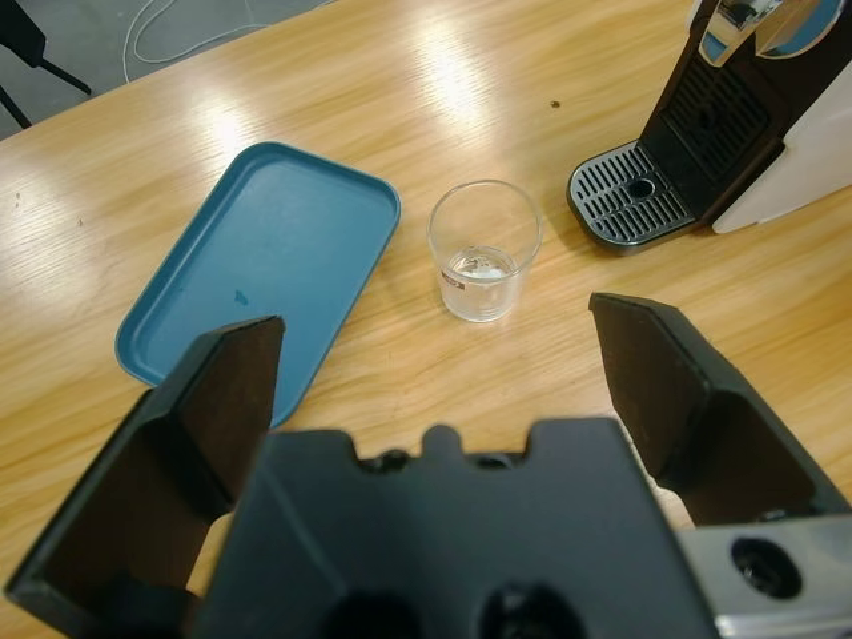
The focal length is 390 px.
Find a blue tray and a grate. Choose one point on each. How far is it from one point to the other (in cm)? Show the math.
Blue tray: at (288, 238), depth ≈ 34.9 cm
Grate: at (626, 203), depth ≈ 30.7 cm
Offset across the image ≈ 27.9 cm
Depth offset = 34.9 - 30.7 = 4.2 cm
Total distance = √(offset across the image² + depth offset²) = √(27.9² + 4.2²) = 28.2 cm
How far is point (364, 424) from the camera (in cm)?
30.0
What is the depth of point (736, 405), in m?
0.069
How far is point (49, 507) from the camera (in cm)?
29.9
